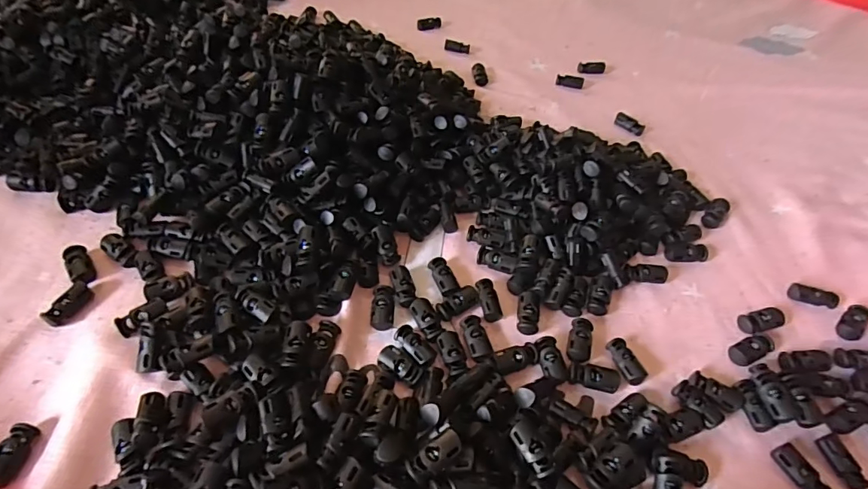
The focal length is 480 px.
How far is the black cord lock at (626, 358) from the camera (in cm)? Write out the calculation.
Endpoints: (610, 340), (641, 383)
Real size ≈ 3.1 cm
Size in the image = sqrt((641 - 610)^2 + (383 - 340)^2) = 53 px
Depth = focal length * real size / size in the image = 480 * 3.1 / 53 = 28.1 cm
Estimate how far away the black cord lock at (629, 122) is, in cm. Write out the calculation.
Endpoints: (615, 116), (643, 132)
Real size ≈ 3.0 cm
Size in the image = sqrt((643 - 615)^2 + (132 - 116)^2) = 32 px
Depth = focal length * real size / size in the image = 480 * 3.0 / 32 = 45.0 cm
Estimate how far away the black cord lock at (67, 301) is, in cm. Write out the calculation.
Endpoints: (47, 323), (88, 286)
Real size ≈ 3.3 cm
Size in the image = sqrt((88 - 47)^2 + (323 - 286)^2) = 55 px
Depth = focal length * real size / size in the image = 480 * 3.3 / 55 = 28.8 cm
